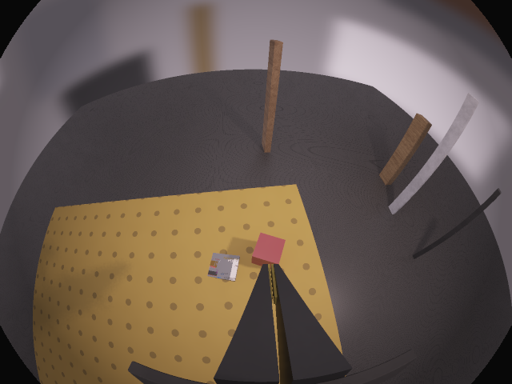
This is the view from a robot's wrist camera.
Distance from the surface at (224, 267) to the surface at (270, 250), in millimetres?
92 millimeters
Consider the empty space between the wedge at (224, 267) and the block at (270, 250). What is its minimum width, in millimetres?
23 millimeters
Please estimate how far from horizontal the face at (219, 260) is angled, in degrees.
13 deg
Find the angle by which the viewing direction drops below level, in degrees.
53 deg
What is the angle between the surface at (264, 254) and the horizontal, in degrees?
0 deg
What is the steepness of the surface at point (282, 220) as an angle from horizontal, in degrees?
0 deg
